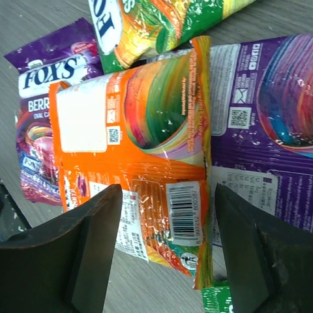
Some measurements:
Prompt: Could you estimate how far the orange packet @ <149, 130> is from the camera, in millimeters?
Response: 150 millimeters, roughly.

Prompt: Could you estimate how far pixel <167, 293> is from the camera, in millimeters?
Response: 208 millimeters, roughly.

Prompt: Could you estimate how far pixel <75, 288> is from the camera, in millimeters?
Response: 78 millimeters, roughly.

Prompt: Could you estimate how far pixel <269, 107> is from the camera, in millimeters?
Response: 133 millimeters, roughly.

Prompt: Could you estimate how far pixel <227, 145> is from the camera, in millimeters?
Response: 143 millimeters, roughly.

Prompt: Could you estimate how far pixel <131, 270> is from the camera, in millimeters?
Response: 231 millimeters, roughly.

